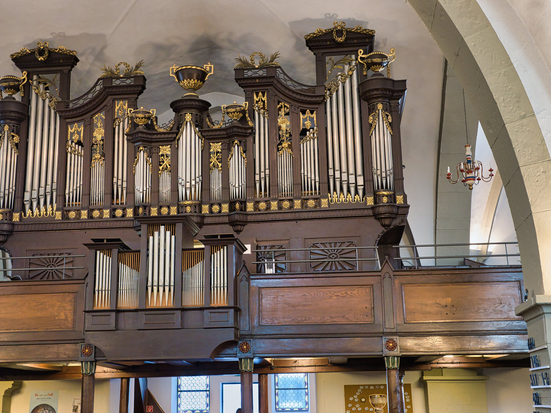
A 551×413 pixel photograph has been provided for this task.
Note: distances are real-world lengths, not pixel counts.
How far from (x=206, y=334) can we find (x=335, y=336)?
1.88m

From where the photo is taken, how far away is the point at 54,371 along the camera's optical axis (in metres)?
12.2

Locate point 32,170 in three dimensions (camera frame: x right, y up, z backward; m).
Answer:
(-4.51, 0.67, -11.77)

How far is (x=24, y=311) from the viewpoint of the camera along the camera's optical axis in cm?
978

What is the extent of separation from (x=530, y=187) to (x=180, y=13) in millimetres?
10177

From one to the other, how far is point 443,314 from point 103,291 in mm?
5018

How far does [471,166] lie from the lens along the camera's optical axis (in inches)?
459

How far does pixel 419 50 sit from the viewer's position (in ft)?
41.5

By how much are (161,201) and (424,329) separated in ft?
16.4

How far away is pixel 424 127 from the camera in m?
13.9

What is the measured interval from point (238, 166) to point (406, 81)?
134 inches

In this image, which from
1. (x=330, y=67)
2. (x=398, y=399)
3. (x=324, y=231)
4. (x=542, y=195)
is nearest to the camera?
(x=542, y=195)

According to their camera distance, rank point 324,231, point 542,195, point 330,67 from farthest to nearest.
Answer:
point 330,67 > point 324,231 > point 542,195

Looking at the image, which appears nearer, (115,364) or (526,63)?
(526,63)

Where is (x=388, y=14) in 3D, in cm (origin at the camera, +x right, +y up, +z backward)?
(215, 363, -1216)

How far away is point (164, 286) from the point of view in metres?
9.39

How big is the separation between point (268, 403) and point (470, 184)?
23.3 feet

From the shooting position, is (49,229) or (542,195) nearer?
(542,195)

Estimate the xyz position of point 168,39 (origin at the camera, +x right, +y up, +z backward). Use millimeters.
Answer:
(-2326, 3645, -13909)

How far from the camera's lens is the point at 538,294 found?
4.75 meters

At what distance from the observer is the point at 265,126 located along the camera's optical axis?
37.9ft

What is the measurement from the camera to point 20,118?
1208cm

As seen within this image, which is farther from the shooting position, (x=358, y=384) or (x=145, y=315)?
(x=358, y=384)
